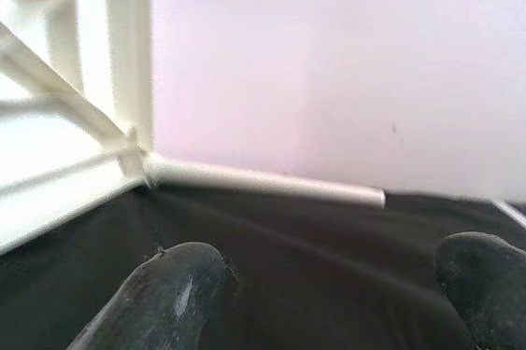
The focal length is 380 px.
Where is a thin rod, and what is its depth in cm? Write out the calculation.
Location: (270, 179)
Endpoints: (145, 166), (384, 204)
Size in pixels = √((384 − 145)² + (204 − 166)²) = 242 px
Actual size ≈ 35.7 cm
Depth = focal length × actual size ÷ size in pixels = 380 × 35.7 ÷ 242 = 56.1 cm
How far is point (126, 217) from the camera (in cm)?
42.3
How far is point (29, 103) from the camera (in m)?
0.334
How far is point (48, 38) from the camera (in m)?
0.348
